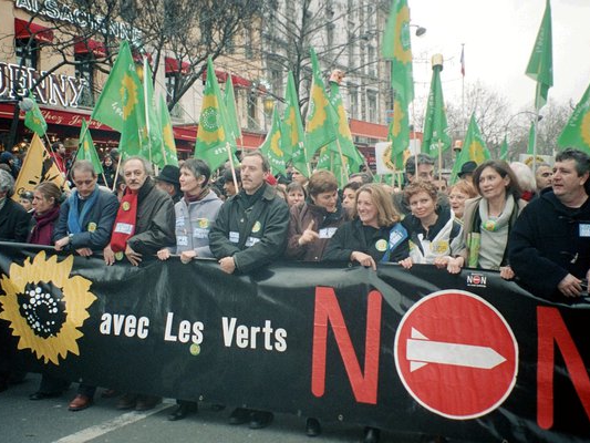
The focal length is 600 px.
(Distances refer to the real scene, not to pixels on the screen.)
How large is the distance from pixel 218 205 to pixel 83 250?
1182 mm

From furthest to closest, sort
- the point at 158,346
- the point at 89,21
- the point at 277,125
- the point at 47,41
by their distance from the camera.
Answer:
the point at 47,41
the point at 89,21
the point at 277,125
the point at 158,346

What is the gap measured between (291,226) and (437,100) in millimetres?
4358

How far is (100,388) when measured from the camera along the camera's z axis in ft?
17.1

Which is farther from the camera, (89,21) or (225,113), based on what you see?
(89,21)

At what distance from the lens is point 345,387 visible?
13.2ft

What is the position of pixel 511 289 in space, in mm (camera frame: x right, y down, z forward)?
(1356, 426, 3777)

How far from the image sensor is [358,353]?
13.2 feet

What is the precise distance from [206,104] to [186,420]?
4099 mm

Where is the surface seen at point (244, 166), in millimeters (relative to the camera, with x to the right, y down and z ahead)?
(-401, -431, 4712)

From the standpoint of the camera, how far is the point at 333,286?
4.15m

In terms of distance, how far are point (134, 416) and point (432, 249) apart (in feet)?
8.55

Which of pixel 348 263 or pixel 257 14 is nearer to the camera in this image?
pixel 348 263

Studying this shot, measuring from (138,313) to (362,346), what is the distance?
178 centimetres

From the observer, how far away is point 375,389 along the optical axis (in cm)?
397

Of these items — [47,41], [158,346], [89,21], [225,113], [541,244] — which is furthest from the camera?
[47,41]

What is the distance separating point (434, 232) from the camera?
15.8 ft

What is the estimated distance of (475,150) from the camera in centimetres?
1141

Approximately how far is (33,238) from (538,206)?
4.38 metres

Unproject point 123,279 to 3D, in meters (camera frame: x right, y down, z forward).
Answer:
(-1.36, 0.46, 4.73)

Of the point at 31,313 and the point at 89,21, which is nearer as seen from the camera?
the point at 31,313

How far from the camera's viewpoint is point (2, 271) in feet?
16.6

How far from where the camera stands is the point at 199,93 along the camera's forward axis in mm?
28558
